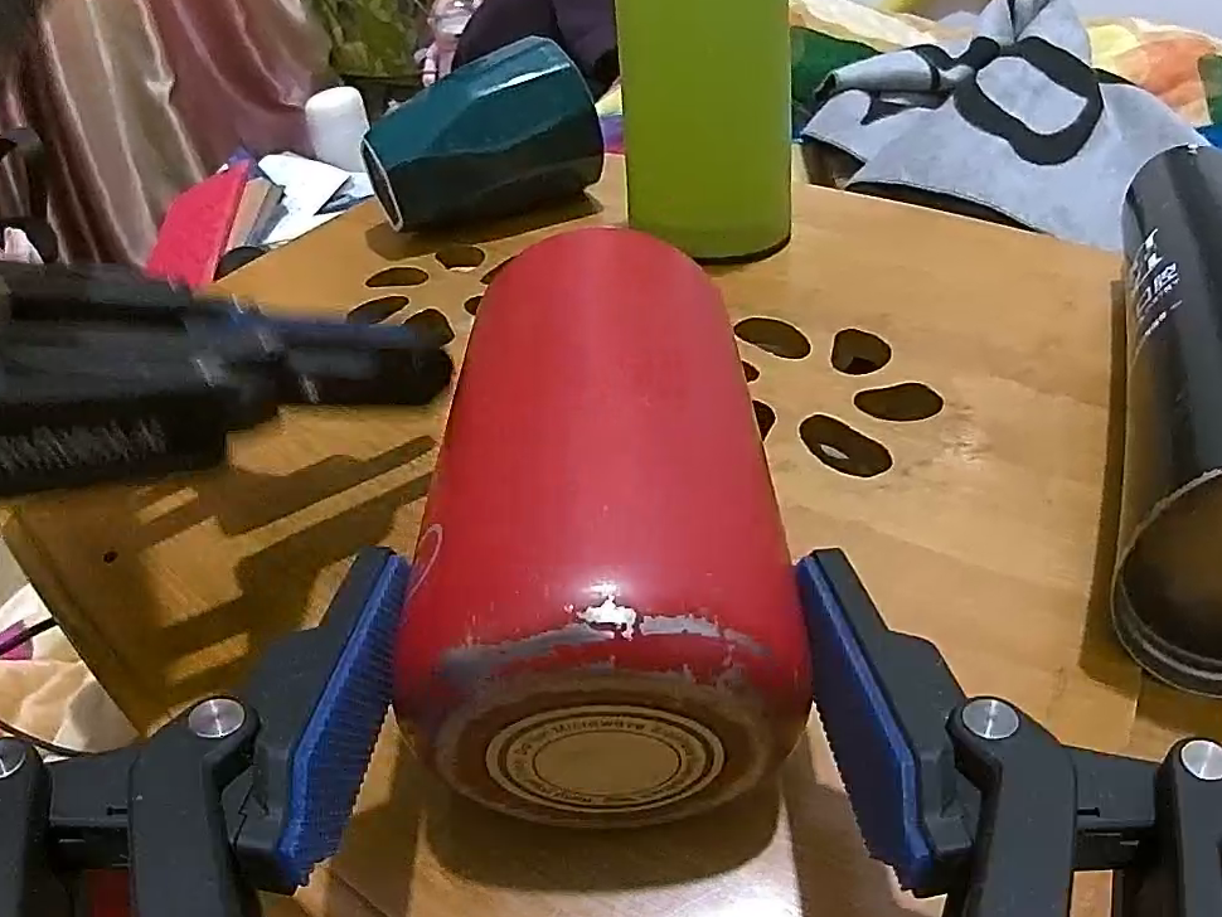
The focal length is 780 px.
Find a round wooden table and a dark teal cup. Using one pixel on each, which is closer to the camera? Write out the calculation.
Round wooden table: pixel (1016, 496), depth ≈ 17.0 cm
Dark teal cup: pixel (486, 144), depth ≈ 30.3 cm
Compare the depths: 17.0 < 30.3
Closer to the camera: round wooden table
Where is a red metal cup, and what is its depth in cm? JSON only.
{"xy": [600, 496], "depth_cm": 10.1}
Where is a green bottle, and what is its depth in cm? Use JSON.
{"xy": [701, 18], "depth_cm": 23.9}
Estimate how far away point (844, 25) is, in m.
0.812
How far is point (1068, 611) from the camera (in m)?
0.140
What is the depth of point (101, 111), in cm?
142.2
